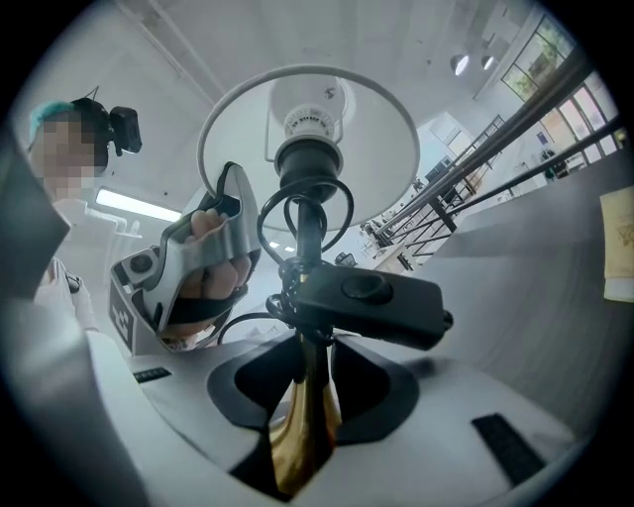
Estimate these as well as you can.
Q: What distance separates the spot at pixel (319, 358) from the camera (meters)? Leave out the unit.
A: 0.086
